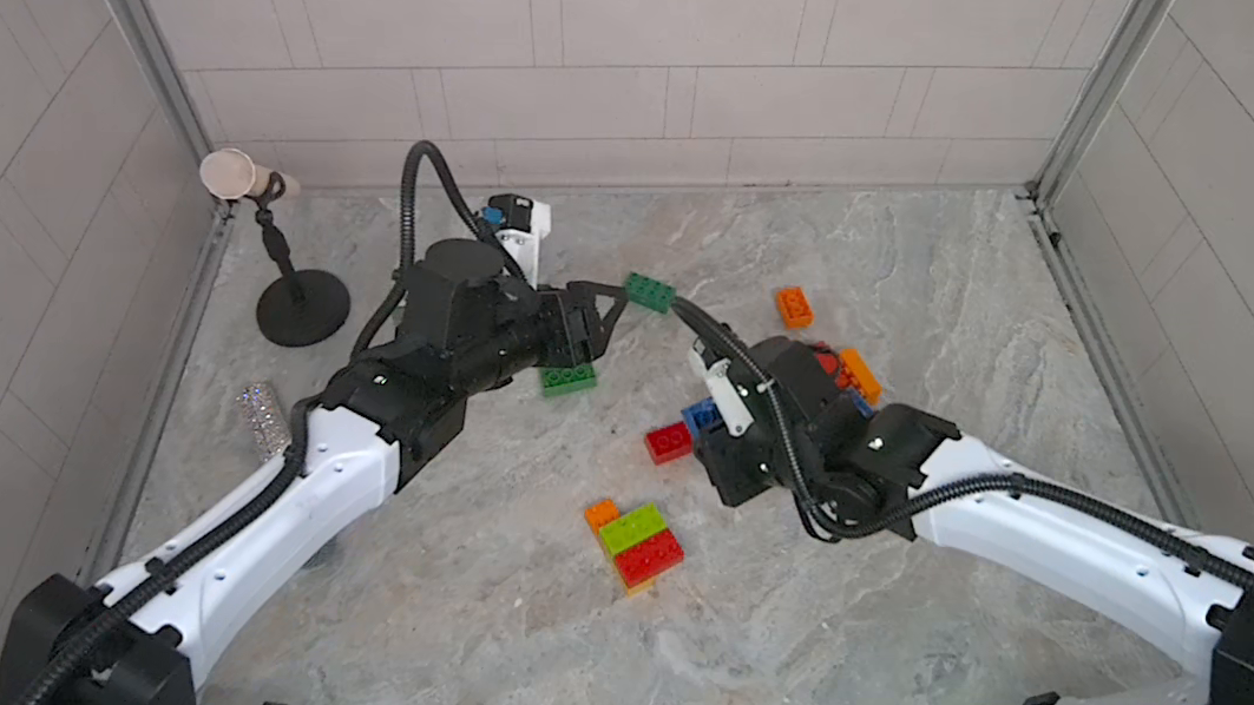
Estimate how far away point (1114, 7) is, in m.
1.026
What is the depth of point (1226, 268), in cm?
91.8
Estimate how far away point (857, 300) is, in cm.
109.9
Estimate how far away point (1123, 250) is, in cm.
108.2
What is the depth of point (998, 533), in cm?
52.4
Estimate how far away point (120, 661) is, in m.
0.405
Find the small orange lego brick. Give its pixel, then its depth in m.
(796, 314), 1.064 m
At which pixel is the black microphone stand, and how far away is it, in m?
(303, 308), 1.066 m
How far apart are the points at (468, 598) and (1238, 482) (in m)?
0.794
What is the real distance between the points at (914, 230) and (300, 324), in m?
0.804
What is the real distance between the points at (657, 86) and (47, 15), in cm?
67.8
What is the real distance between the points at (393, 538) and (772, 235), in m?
0.611
